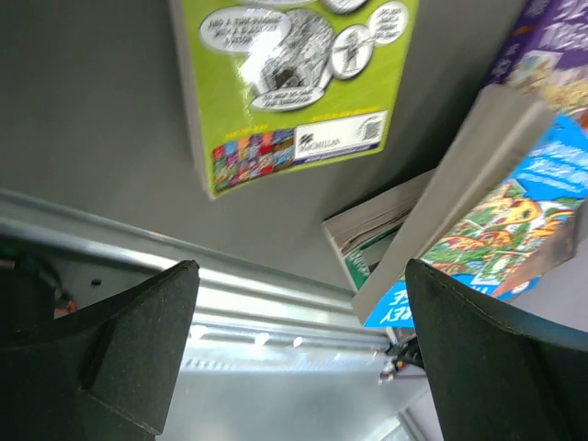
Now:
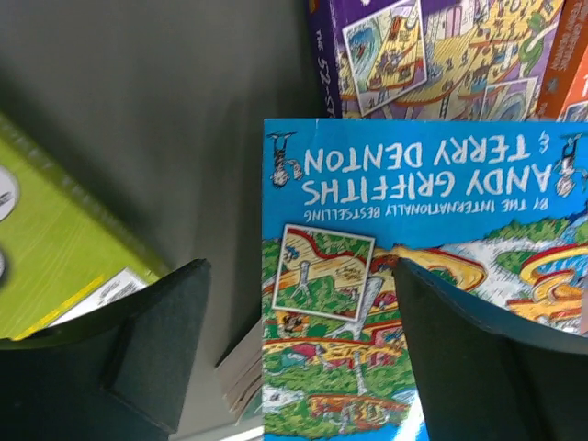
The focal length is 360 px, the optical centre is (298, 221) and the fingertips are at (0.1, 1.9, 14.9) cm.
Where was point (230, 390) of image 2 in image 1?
[341, 234]
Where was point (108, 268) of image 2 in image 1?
[383, 104]
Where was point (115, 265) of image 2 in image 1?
[386, 104]
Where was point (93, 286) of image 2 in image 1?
[370, 109]
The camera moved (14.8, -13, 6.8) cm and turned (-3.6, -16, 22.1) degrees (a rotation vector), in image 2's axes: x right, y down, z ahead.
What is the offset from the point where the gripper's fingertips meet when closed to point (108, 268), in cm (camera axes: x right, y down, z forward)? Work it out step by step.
Match in image 1: (383, 104)
Lens distortion: small
Without the rotation = (383, 104) rotated by (3.6, 16, -22.1) degrees = (437, 19)
Parallax in x = 437 − 108 = 329 px
Pixels from centre = 437 − 298 = 139 px
Depth = (focal length × move right − pixels from centre × move ahead) / parallax = (360 × 14.8 − 139 × 6.8) / 329 = (5328 − 945.2) / 329 = 4382.8 / 329 = 13.3 cm
Right of the camera = (x − centre x) × depth / focal length = (108 − 298) × 13.3 / 360 = -7.0 cm
Down from the camera = (y − centre y) × depth / focal length = (268 − 221) × 13.3 / 360 = 1.7 cm
From the fingertips = (right, down, depth) − fingertips = (-7.0, 1.7, 13.3) − (0.1, 1.9, 14.9) = (-7.1, -0.2, -1.6) cm
Between the fingers? no
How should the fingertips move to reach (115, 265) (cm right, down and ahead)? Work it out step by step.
Match in image 1: (386, 104)
Lens distortion: small
Without the rotation = (386, 104) rotated by (3.6, 16, -22.1) degrees = (440, 17)
Parallax in x = 440 − 115 = 325 px
Pixels from centre = 440 − 298 = 142 px
Depth = (focal length × move right − pixels from centre × move ahead) / parallax = (360 × 14.8 − 142 × 6.8) / 325 = (5328 − 965.6) / 325 = 4362.4 / 325 = 13.4 cm
Right of the camera = (x − centre x) × depth / focal length = (115 − 298) × 13.4 / 360 = -6.8 cm
Down from the camera = (y − centre y) × depth / focal length = (265 − 221) × 13.4 / 360 = 1.6 cm
From the fingertips = (right, down, depth) − fingertips = (-6.8, 1.6, 13.4) − (0.1, 1.9, 14.9) = (-6.9, -0.3, -1.5) cm
Between the fingers? no
